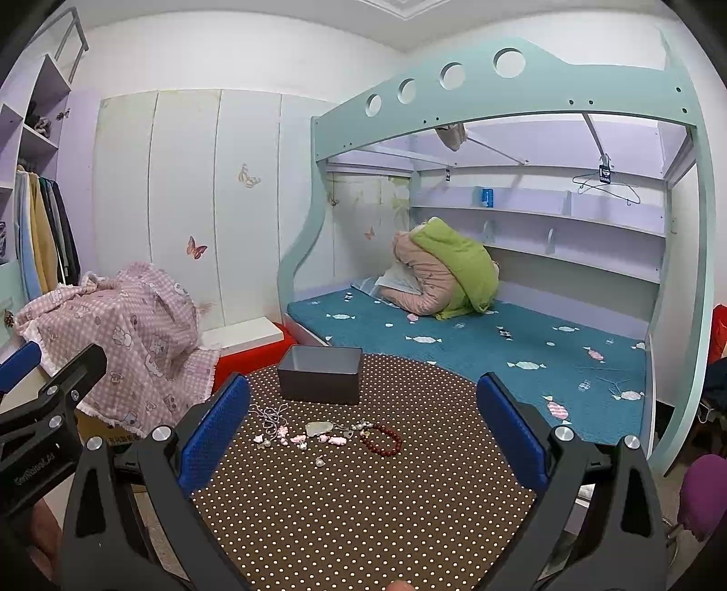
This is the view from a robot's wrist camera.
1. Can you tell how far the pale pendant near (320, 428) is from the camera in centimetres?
40 centimetres
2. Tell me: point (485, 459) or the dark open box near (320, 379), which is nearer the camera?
point (485, 459)
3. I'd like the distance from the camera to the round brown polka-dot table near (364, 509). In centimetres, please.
27 centimetres
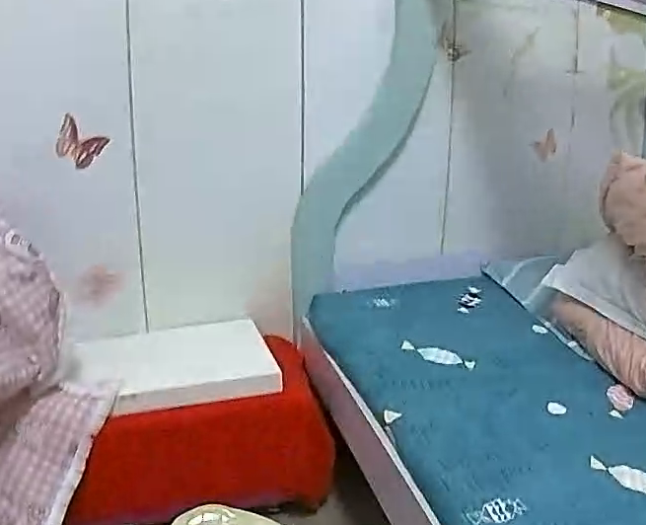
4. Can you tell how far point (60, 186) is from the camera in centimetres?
132 centimetres
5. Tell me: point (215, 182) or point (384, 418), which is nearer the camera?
point (384, 418)
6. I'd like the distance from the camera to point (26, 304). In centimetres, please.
107 centimetres
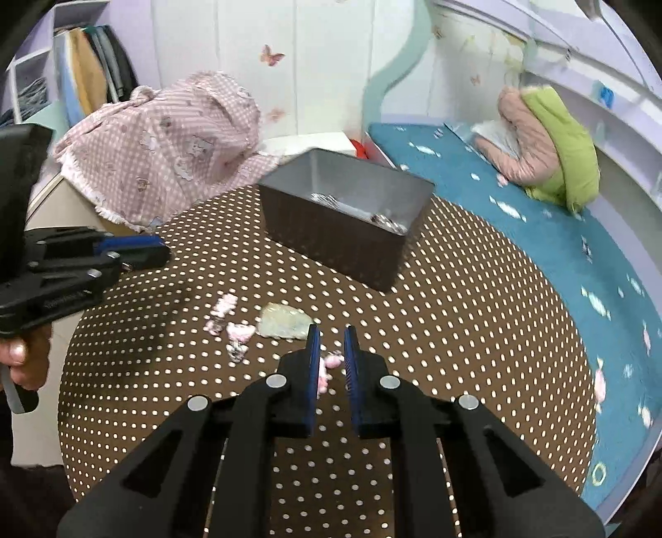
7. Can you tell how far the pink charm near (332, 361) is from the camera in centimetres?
18 centimetres
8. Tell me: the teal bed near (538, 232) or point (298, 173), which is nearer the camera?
point (298, 173)
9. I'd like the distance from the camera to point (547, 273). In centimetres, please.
58 centimetres
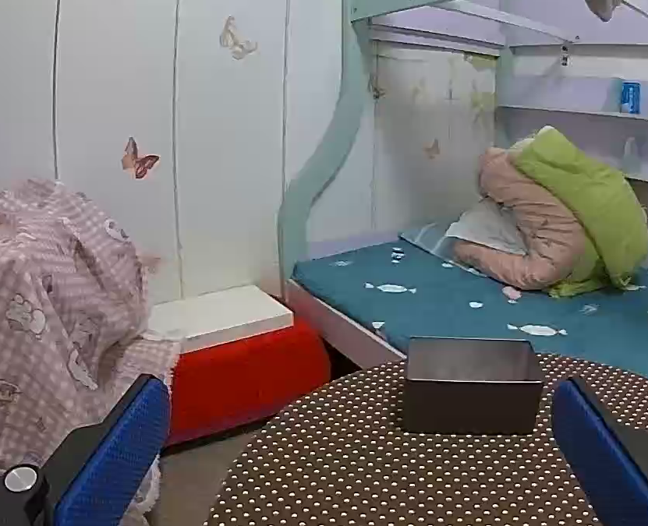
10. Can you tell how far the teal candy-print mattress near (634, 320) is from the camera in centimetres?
125 centimetres
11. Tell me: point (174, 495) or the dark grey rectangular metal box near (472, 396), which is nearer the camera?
the dark grey rectangular metal box near (472, 396)
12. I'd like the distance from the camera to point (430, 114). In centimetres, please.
196 centimetres
